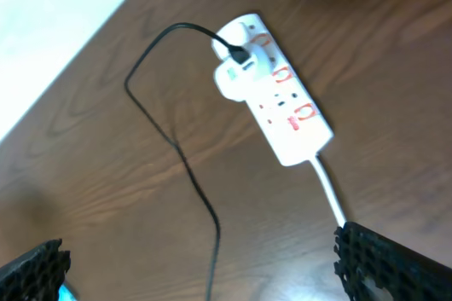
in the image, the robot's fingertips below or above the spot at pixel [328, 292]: Above.
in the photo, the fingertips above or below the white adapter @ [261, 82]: Below.
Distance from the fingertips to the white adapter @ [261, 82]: 29 centimeters.
